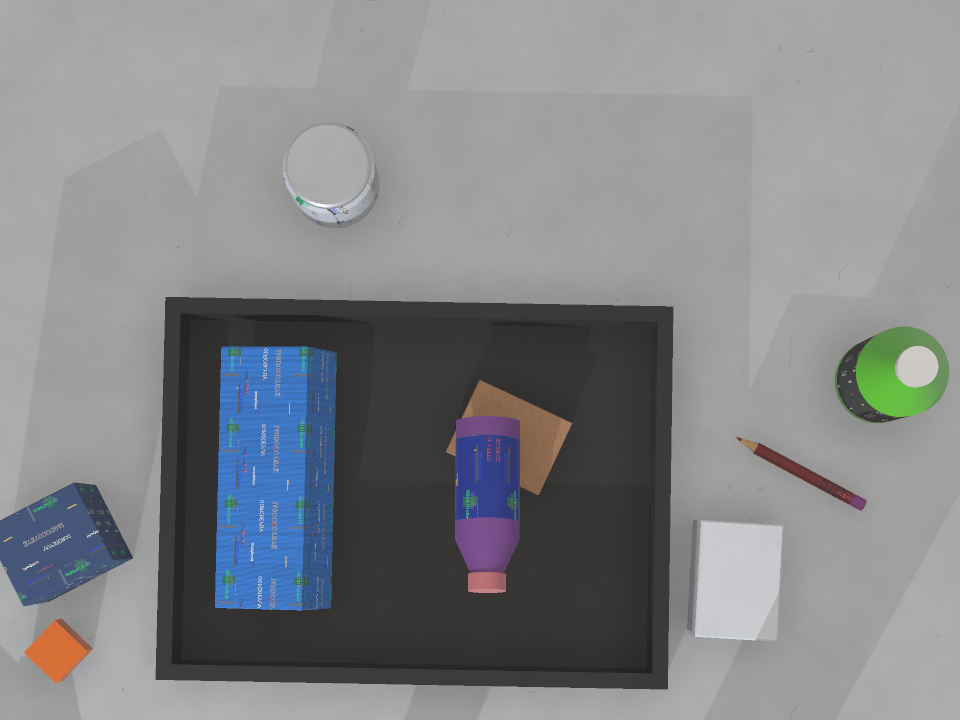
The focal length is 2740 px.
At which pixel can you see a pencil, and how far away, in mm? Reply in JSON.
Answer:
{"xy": [805, 474], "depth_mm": 2212}

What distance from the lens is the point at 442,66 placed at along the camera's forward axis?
224.2 cm

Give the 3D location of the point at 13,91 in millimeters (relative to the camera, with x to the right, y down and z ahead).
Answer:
(-382, -220, 2240)

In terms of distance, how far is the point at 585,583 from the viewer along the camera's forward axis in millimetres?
2213

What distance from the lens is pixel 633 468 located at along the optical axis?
7.279 feet

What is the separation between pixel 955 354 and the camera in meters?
2.228

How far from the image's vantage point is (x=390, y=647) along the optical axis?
2210 mm

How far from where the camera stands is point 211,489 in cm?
221.7

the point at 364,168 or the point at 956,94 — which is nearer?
the point at 364,168

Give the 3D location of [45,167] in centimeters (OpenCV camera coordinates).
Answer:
(-35.5, -15.7, 223.6)

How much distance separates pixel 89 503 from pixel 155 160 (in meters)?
0.299

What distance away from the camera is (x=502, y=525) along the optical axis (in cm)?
213.0

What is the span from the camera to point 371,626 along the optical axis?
7.254ft

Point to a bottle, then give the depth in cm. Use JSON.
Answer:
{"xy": [487, 498], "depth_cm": 213.1}

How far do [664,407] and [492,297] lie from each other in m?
0.180

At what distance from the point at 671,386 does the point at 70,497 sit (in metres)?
0.475

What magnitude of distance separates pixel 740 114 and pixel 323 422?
0.425 meters
